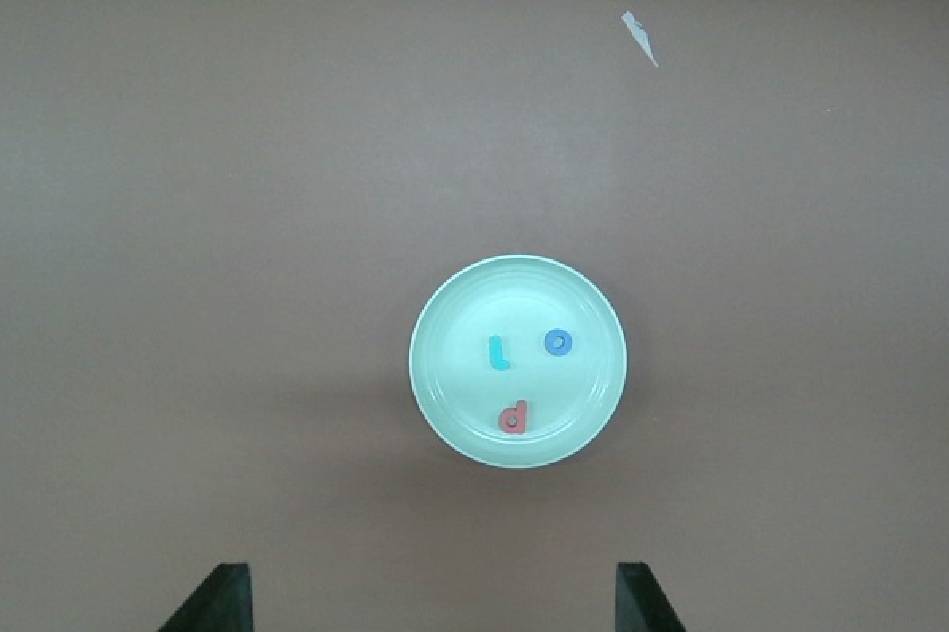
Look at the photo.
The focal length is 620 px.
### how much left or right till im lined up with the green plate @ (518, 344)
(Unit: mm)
From here, 50 mm to the right.

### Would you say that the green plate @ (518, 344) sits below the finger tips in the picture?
No.

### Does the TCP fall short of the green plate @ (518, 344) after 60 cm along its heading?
No

